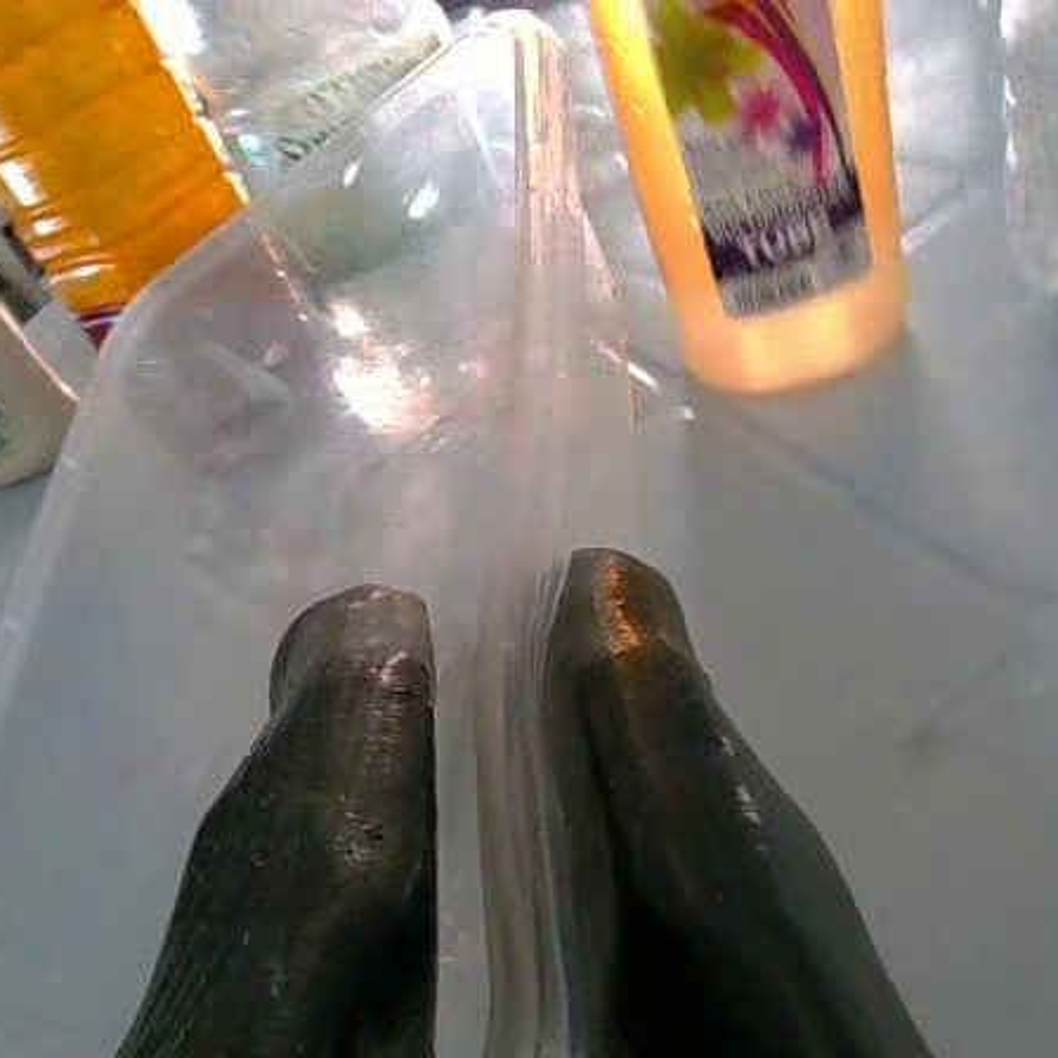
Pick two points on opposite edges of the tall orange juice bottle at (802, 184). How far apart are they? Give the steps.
Actual size: about 4.8 cm
Edge pixels: (641, 199), (892, 177)
Apparent size = sqrt((892 - 641)^2 + (199 - 177)^2) = 252 px
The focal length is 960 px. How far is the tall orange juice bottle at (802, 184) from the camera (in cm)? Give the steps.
Depth = focal length * actual size / apparent size = 960 * 4.8 / 252 = 18.3 cm
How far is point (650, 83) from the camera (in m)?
0.180
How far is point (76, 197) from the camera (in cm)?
26.0
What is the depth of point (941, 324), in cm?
21.0
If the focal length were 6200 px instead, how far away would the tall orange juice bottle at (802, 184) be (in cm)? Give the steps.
Depth = focal length * actual size / apparent size = 6200 * 4.8 / 252 = 118.1 cm
